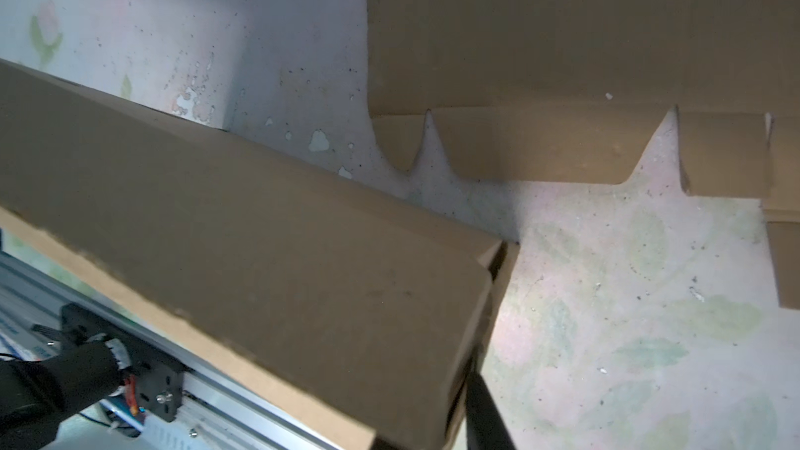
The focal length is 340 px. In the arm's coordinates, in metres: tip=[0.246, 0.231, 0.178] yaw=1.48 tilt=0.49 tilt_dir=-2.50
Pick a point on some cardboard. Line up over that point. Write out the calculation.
Cardboard: at (565, 11)
Going straight down, the gripper lands at: (507, 247)
Offset right in the picture ≈ 0.033 m
Offset up in the picture ≈ 0.151 m
Picture right, in the arm's axes = (cos(yaw), sin(yaw)) = (cos(1.48), sin(1.48)) = (0.091, 0.996)
Picture up, in the arm's axes = (-sin(yaw), cos(yaw)) = (-0.996, 0.091)
Move = offset right × picture right + offset up × picture up = 0.033 × (0.091, 0.996) + 0.151 × (-0.996, 0.091) = (-0.147, 0.047) m
New position = tip + move = (0.246, 0.231) + (-0.147, 0.047) = (0.099, 0.278) m
Length of the move = √((-0.147)² + 0.047²) = 0.154 m
Lined up to begin with (within 0.02 m)? 0.154 ≥ 0.02, so no
